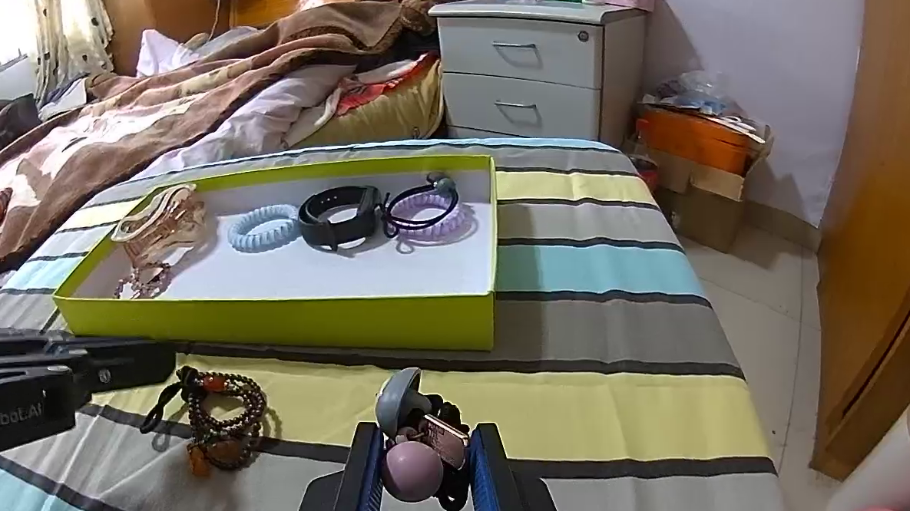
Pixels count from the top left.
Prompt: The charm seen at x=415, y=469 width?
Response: 2.1 centimetres

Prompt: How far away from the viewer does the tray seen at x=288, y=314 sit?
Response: 21.4 centimetres

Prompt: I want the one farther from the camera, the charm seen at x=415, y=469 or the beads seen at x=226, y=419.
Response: The beads

